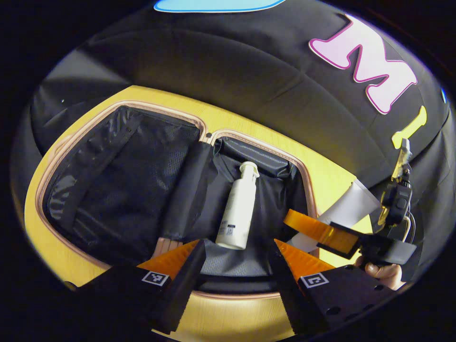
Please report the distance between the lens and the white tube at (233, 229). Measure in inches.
8.1
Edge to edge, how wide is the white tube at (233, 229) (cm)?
4.1
